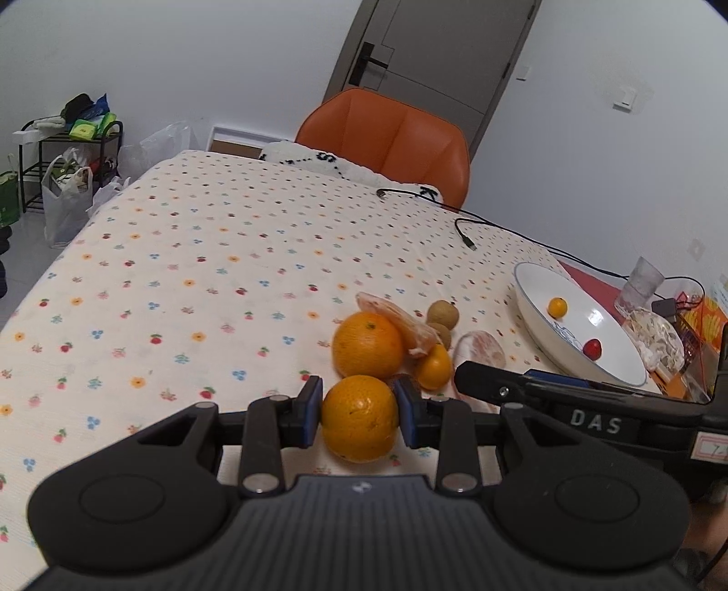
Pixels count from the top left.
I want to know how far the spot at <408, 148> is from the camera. Approximately 0.853 meters
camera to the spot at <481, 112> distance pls Approximately 1.538 meters
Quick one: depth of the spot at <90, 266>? Approximately 0.180 meters
